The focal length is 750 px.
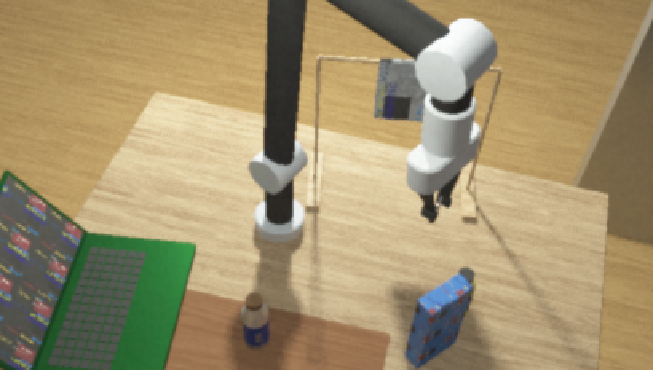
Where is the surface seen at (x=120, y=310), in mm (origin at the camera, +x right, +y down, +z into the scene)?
(-389, 237, 1417)

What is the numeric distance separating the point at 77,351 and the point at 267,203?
44.9cm

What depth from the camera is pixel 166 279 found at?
4.809ft

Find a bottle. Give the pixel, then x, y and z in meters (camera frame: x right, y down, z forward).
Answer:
(256,322), at (-0.123, 0.242, 1.311)

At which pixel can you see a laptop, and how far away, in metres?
(64,297), 1.432 metres

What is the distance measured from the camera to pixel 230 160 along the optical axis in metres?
1.696

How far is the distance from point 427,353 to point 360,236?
0.319m

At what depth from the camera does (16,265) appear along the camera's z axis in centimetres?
136.5

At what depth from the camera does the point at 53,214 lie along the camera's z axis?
147.3 cm

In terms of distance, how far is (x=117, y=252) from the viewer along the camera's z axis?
4.933 ft

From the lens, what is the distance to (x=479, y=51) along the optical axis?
98.9cm

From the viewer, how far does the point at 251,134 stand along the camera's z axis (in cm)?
175.0

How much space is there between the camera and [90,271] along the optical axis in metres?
1.471

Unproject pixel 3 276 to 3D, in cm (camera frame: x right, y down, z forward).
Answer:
(-57.0, 16.3, 133.5)
